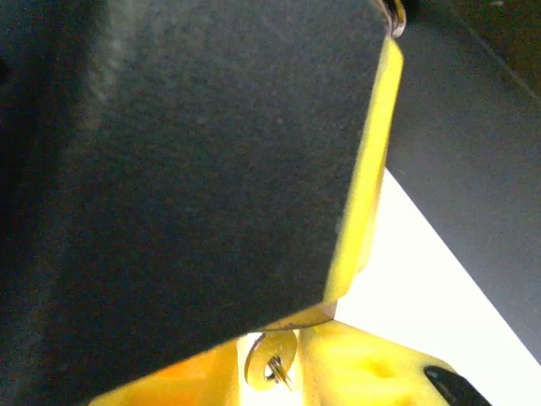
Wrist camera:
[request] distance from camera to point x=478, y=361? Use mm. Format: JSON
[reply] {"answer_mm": 111}
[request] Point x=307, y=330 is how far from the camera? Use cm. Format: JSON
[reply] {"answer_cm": 7.9}
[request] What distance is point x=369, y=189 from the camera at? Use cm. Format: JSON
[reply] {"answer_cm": 4.6}
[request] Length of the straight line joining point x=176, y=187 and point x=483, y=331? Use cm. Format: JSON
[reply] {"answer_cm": 11.8}
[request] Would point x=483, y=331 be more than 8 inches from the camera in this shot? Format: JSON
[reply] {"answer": false}
